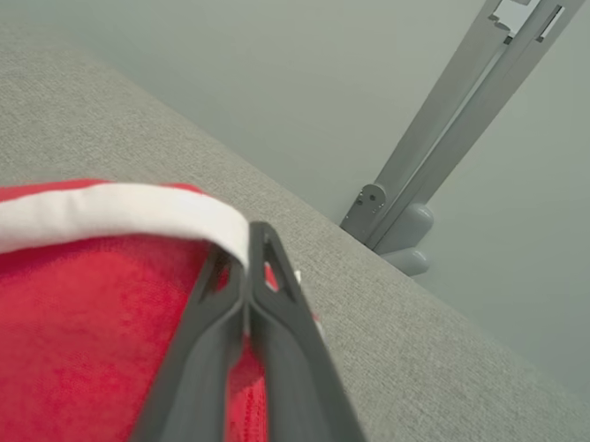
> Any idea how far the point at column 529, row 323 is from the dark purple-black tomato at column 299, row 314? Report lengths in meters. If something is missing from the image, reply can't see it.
can't see it
> Point to a grey metal post. If something is missing from the image, reply can't see it.
column 495, row 52
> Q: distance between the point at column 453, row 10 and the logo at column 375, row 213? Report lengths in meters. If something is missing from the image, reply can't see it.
can't see it
